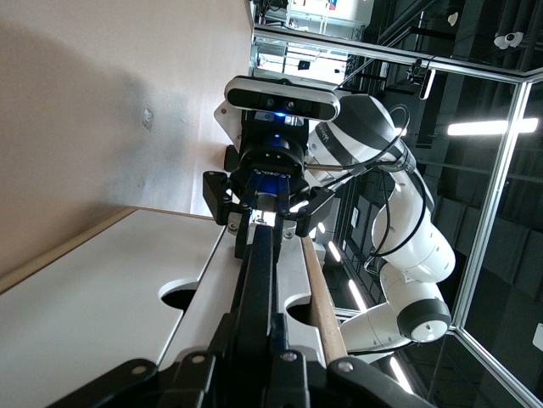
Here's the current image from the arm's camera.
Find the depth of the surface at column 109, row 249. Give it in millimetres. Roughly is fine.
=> around 261 mm
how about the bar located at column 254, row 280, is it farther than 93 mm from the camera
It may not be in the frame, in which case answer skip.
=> yes
